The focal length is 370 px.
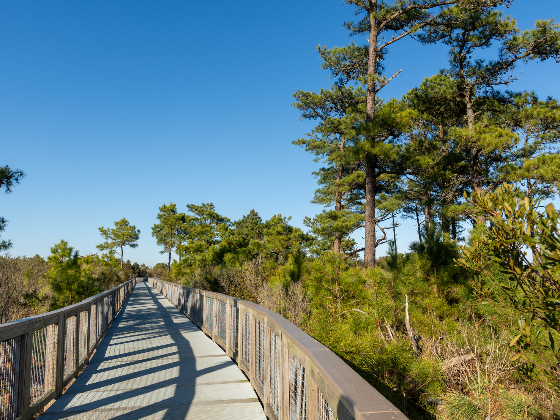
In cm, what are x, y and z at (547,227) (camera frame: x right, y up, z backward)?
(121, -8, -165)

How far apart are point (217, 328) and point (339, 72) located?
14.1 metres

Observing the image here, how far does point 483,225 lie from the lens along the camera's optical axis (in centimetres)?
574

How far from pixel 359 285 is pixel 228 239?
27482 millimetres

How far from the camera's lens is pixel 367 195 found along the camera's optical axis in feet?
51.6

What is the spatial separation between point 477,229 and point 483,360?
2455 millimetres

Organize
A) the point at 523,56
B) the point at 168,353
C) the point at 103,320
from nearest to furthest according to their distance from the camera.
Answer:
1. the point at 168,353
2. the point at 103,320
3. the point at 523,56

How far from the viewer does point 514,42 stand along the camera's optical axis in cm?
1540

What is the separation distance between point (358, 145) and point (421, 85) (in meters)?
5.19

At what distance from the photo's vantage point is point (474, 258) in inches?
123

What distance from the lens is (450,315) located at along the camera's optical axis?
300 inches

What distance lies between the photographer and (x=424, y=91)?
676 inches

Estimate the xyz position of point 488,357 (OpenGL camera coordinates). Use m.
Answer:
(2.67, -1.88, -4.67)

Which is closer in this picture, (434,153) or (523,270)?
(523,270)

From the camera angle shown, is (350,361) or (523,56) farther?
(523,56)

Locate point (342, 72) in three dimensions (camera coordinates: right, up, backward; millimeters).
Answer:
(3033, 6646, -17687)

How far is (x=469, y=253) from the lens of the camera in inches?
125

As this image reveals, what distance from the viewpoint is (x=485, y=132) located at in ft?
47.4

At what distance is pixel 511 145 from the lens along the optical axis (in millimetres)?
14067

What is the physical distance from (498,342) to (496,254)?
3.76m

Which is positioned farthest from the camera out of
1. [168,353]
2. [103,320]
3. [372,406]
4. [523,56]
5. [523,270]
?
[523,56]

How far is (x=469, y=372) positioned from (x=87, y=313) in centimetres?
595

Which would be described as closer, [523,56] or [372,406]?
[372,406]
